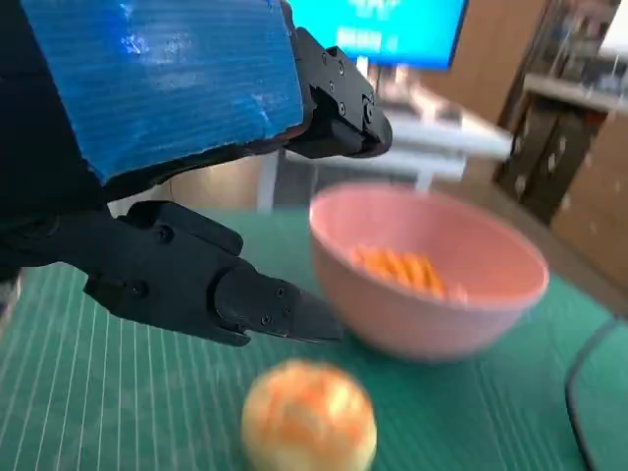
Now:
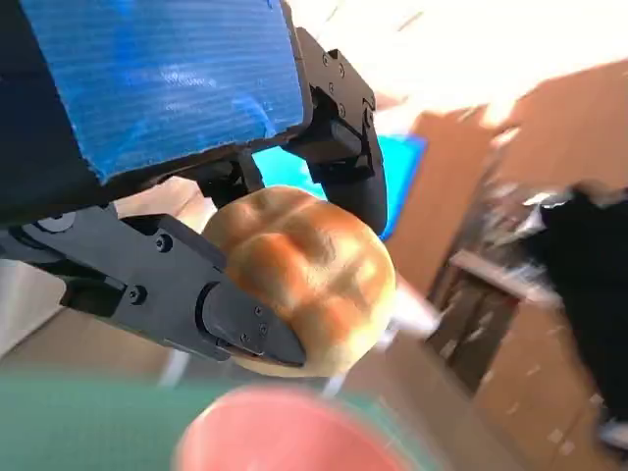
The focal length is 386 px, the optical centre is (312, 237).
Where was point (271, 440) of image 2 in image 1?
[378, 227]
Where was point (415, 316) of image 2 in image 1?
[486, 141]
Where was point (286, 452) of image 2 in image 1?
[393, 236]
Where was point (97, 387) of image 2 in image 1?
[220, 217]
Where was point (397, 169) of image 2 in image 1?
out of view
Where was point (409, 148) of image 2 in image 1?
out of view
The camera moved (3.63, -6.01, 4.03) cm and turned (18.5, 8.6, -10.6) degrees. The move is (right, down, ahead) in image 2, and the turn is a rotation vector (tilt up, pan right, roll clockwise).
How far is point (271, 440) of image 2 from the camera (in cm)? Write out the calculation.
In image 1: (378, 227)
Lens distortion: small
Without the rotation = (378, 227) rotated by (-18.5, -8.6, 10.6) degrees = (310, 361)
Disparity in y = 361 − 440 = -79 px
Pixels from centre = 361 − 237 = 124 px
Depth = (focal length × move down − pixels from centre × move ahead) / disparity = (386 × (-6.01) − 124 × 4.03) / (-79) = (-2319.86 − 499.72) / (-79) = -2819.58 / (-79) = 35.7 cm
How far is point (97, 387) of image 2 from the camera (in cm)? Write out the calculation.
In image 1: (220, 217)
Lens distortion: small
Without the rotation = (220, 217) rotated by (-18.5, -8.6, 10.6) degrees = (146, 322)
Disparity in y = 322 − 387 = -65 px
Pixels from centre = 322 − 237 = 85 px
Depth = (focal length × move down − pixels from centre × move ahead) / disparity = (386 × (-6.01) − 85 × 4.03) / (-65) = (-2319.86 − 342.55) / (-65) = -2662.41 / (-65) = 41.0 cm
